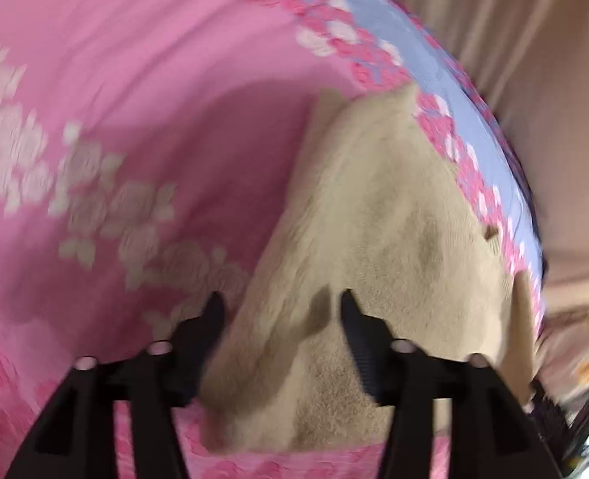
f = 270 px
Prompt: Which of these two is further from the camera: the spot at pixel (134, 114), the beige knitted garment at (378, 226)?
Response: The beige knitted garment at (378, 226)

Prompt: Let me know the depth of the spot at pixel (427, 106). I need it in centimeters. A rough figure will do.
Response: 27 cm

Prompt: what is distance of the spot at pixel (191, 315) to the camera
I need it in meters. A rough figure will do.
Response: 0.12 m

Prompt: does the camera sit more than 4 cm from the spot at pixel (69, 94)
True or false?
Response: True

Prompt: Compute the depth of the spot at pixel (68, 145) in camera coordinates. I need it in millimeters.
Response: 98 mm

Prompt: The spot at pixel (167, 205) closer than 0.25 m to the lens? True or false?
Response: True

